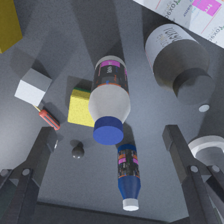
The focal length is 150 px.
How far laterally do the gripper fingers have to travel to be aligned with the ball in inches? Leave out the unit. Positive means right.
-3.0

The block at (33,87) is to the right of the end effector, true? True or false?
False.

How far forward must the end effector still travel before its fingertips draw even with the bottle at (109,100) in inches? Leave out the unit.
1.2

What advance is still needed to bring the fingertips level with the ball in inches? Leave out the unit.
4.3

Which is closest to the gripper fingers — the screwdriver or the coin?
screwdriver

Measured only along the gripper's pointing direction, how far away from the fingertips is the block at (33,87) in inches? Leave out the unit.
4.0

